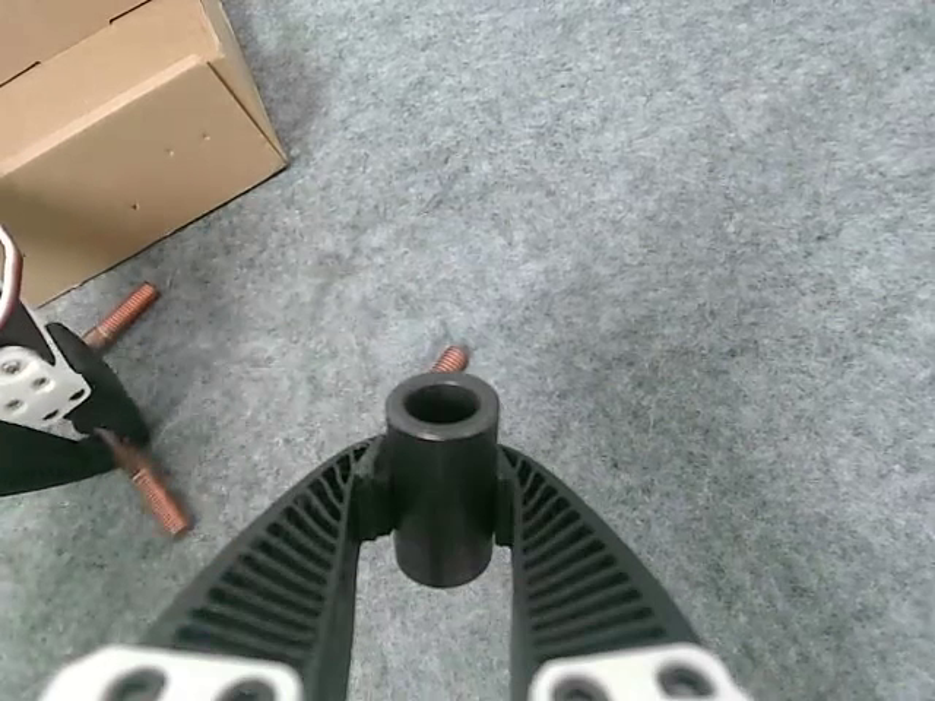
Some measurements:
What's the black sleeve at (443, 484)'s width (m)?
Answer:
0.021 metres.
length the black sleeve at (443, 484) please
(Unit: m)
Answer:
0.041 metres.
